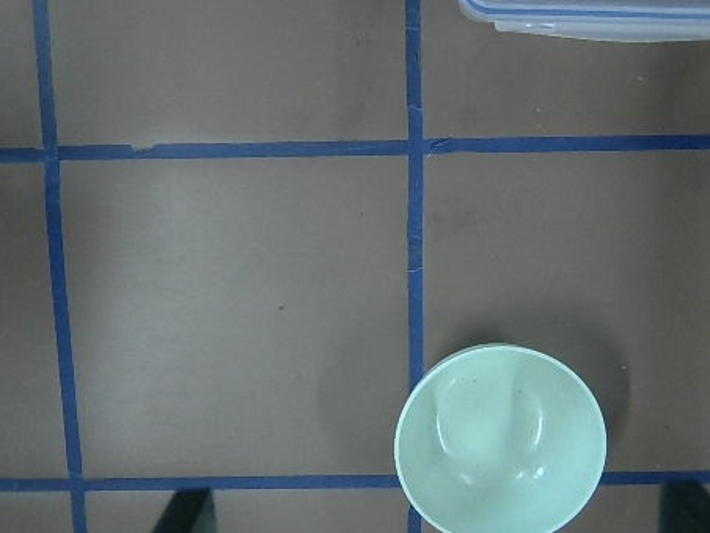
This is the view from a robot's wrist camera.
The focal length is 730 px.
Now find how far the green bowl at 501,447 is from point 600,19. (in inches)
My estimate is 11.6 inches.
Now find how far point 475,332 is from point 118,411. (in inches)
My estimate is 10.2 inches.
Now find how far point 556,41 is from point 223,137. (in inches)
My estimate is 9.0 inches.
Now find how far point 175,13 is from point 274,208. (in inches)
My estimate is 5.6 inches.
